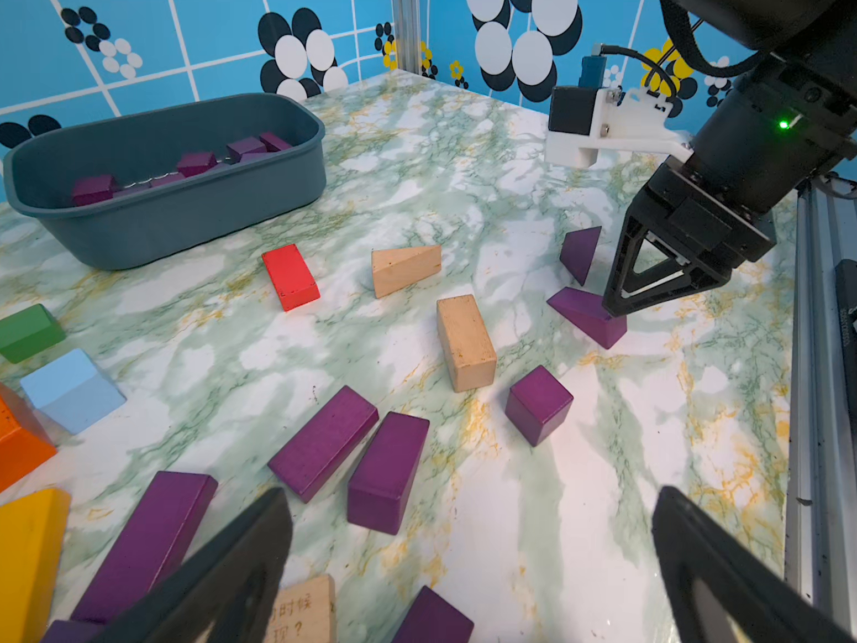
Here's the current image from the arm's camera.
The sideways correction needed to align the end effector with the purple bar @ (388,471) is 4 centimetres to the left.
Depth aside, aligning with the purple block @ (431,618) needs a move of 2 centimetres to the left and 12 centimetres down.
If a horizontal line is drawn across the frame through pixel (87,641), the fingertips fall above it.
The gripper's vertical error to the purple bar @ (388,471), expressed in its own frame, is 9 centimetres down.
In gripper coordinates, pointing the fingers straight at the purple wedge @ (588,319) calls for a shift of 10 centimetres to the right and 6 centimetres down.
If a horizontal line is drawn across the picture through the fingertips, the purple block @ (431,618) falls below it.
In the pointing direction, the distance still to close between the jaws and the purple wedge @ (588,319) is 19 centimetres.
